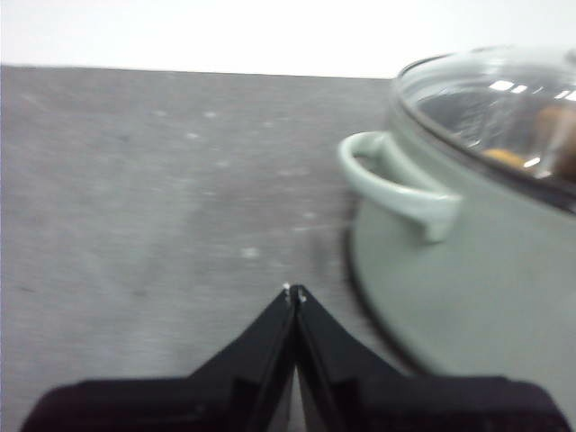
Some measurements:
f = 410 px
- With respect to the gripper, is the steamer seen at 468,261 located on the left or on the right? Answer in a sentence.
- Measured against the claw, the steamer seen at 468,261 lies right.
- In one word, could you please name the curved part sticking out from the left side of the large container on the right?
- Handle
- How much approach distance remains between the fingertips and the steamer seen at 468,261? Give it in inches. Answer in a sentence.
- The steamer seen at 468,261 lies ahead of the gripper tips, along the gripper axis, by 2.0 inches.
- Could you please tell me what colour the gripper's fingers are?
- The gripper's fingers are black.
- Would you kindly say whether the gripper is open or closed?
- The gripper appears to be closed, as its fingertips meet.
